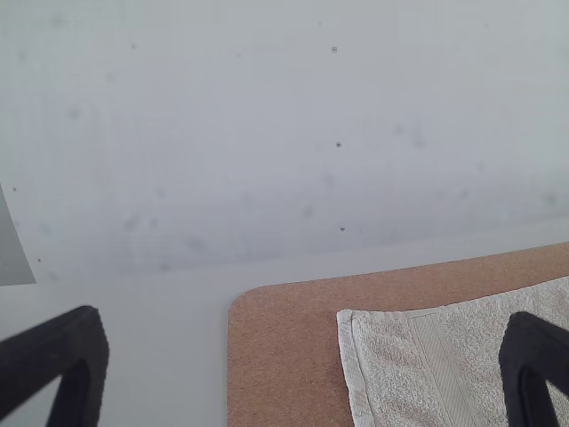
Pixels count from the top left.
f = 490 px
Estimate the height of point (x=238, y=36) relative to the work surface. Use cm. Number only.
19.3
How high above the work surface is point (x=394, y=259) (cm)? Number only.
0.0
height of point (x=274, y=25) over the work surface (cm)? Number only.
20.3
